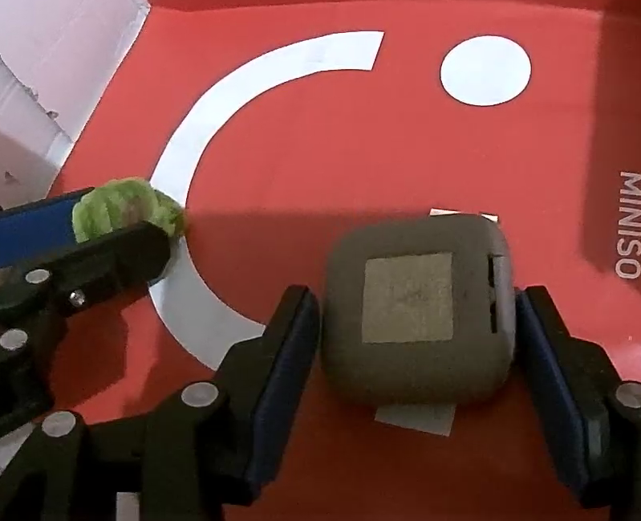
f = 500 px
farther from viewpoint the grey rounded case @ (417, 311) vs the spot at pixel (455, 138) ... The spot at pixel (455, 138).
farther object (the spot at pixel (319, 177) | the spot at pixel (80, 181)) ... The spot at pixel (80, 181).
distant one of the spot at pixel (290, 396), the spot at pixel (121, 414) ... The spot at pixel (121, 414).
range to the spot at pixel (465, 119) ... 153 mm.
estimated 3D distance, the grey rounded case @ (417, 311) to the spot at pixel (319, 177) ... 66 mm.
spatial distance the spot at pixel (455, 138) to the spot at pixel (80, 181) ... 160 mm.
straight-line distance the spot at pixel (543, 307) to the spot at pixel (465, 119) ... 76 mm.
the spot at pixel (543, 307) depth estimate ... 103 mm.
